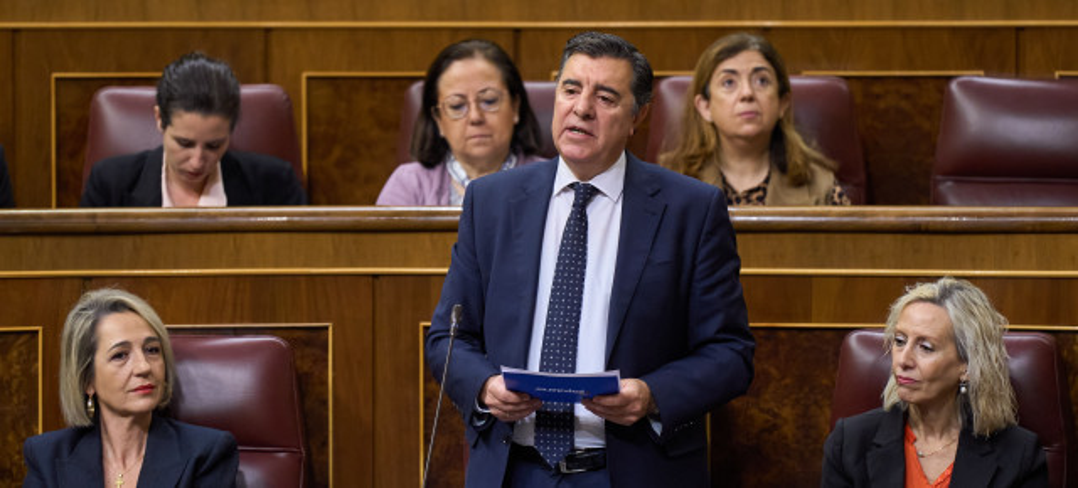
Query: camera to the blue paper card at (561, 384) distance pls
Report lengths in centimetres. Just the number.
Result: 329.5
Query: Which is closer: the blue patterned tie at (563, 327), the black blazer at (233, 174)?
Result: blue patterned tie
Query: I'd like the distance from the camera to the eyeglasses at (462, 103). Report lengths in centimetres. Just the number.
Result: 482.4
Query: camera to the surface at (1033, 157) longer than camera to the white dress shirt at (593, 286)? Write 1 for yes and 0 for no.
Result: 1
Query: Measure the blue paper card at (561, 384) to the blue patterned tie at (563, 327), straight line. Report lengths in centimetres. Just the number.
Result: 18.9
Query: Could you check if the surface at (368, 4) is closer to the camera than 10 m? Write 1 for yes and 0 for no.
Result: 1
